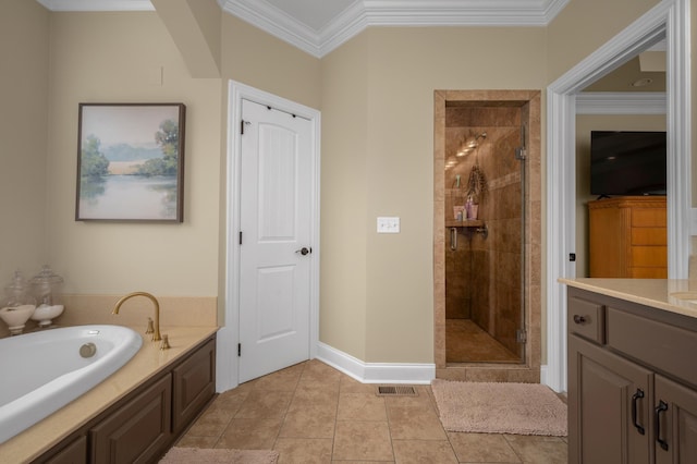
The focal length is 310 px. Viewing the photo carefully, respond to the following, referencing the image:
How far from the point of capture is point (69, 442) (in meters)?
1.04

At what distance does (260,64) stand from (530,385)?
3177 mm

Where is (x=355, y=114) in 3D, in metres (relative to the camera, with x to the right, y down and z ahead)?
(0.06, -0.94, 2.47)

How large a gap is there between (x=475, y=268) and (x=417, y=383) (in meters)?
1.76

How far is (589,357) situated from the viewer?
1.12m

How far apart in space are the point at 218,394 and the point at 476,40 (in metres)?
3.23

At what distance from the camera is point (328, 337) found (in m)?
2.67

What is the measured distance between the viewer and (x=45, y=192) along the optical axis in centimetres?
216

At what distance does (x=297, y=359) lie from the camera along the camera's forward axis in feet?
8.66

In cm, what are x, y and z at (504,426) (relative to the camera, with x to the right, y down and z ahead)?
(90, 112, 177)

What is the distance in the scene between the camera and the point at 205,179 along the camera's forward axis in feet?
7.21

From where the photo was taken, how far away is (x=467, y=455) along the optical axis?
1560 mm

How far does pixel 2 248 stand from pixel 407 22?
3.17 metres

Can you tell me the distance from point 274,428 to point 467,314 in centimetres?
273

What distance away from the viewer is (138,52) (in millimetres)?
2217

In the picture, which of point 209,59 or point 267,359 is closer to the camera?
point 209,59

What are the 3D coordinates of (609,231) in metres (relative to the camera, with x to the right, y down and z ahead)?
(2.49, -0.01, 2.93)

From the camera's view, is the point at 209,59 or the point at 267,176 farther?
the point at 267,176

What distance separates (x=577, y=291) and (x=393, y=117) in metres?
1.71

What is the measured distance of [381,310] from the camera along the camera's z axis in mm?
2369
